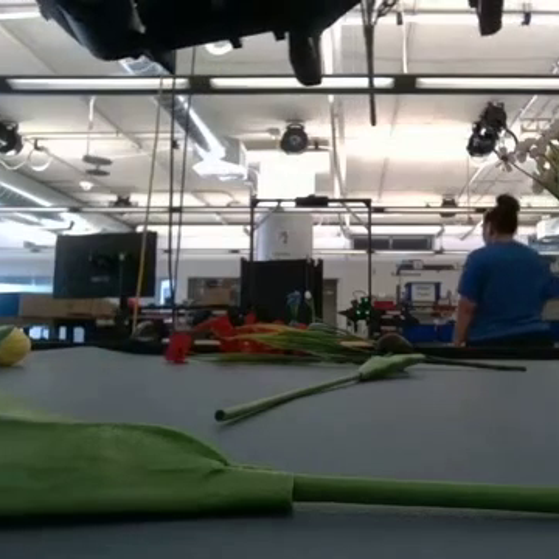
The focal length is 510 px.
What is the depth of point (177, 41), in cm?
45.8
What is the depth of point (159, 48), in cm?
44.4
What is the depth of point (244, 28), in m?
0.45
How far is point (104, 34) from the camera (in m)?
0.44
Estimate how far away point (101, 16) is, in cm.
42.1
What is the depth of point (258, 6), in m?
0.43
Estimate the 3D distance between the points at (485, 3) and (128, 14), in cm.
32.2
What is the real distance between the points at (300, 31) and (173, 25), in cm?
11.3
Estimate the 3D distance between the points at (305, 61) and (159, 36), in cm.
13.3
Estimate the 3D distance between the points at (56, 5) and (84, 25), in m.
0.03
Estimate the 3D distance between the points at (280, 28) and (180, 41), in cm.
9.1
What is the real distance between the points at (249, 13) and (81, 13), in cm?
13.5
